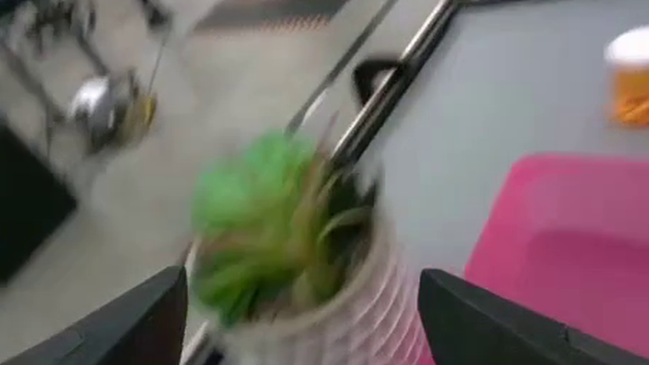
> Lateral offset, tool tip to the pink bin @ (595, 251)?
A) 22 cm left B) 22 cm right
B) 22 cm right
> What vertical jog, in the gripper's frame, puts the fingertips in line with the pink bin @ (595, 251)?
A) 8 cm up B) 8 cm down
B) 8 cm down
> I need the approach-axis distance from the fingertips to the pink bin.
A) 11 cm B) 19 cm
B) 19 cm
